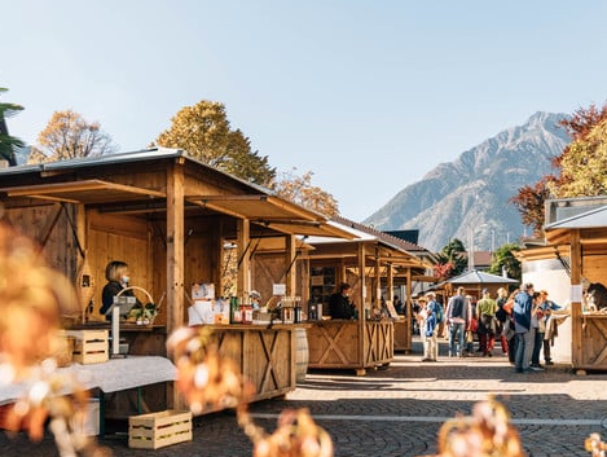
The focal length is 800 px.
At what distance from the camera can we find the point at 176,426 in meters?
8.64

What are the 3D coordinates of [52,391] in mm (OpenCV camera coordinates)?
(-503, 327, 1620)

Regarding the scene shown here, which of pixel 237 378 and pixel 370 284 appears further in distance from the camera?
pixel 370 284

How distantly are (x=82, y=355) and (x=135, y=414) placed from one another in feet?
5.44

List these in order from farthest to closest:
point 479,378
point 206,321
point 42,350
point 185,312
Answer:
point 479,378, point 185,312, point 206,321, point 42,350

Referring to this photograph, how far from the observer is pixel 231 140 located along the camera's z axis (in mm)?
39130

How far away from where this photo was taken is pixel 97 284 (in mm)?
11602

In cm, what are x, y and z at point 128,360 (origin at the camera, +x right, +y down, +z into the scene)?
(-191, 144, 878)

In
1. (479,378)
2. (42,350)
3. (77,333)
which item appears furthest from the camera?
(479,378)

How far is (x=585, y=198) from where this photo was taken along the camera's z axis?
21.1m

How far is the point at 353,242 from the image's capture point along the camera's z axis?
700 inches

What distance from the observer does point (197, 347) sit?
5.98 ft

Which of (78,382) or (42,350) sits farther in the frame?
(78,382)

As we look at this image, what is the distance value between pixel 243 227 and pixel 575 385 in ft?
21.5

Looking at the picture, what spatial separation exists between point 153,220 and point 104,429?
4482mm

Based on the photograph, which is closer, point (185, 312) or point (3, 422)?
point (3, 422)

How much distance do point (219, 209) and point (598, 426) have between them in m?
5.71

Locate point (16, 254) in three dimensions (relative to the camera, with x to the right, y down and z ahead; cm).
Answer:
(-50, 4, 140)

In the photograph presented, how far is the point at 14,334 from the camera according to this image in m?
1.32

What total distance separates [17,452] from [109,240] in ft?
14.2

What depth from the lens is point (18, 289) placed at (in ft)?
4.54

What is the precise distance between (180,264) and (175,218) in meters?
0.57

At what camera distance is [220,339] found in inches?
412
